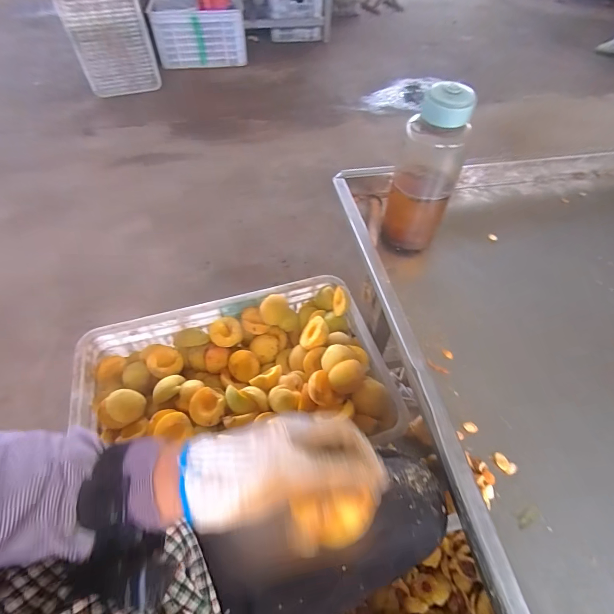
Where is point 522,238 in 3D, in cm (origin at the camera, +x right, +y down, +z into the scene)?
(39.5, -12.6, 63.6)

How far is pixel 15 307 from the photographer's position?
3.362 ft

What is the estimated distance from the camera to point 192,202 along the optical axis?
144.9cm

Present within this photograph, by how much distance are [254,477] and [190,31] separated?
253.6 centimetres

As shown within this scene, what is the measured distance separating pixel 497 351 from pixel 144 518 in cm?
50.5

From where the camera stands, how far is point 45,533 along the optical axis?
0.743 feet

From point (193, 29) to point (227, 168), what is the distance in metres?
1.196

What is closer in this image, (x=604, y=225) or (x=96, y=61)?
(x=604, y=225)

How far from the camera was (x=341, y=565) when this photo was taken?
31.6 cm

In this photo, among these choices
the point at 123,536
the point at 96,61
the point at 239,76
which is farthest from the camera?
the point at 239,76

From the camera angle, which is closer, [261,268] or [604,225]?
[604,225]

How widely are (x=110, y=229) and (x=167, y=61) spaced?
1.576 metres

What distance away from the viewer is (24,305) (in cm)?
103.3

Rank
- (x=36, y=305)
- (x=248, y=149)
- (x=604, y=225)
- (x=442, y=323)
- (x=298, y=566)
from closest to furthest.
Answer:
1. (x=298, y=566)
2. (x=442, y=323)
3. (x=604, y=225)
4. (x=36, y=305)
5. (x=248, y=149)

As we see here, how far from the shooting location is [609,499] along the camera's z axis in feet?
1.395

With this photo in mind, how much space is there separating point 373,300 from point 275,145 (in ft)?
3.964

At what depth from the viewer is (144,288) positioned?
42.47 inches

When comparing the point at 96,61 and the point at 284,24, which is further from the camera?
the point at 284,24

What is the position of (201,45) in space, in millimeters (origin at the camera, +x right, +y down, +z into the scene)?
(-630, -1561, 2072)

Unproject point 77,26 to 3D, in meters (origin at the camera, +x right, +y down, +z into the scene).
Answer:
(-1.089, -1.331, 1.644)

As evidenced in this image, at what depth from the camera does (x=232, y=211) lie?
1.386m

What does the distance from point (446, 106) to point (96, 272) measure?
113.6 centimetres

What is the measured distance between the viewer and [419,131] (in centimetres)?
45.9
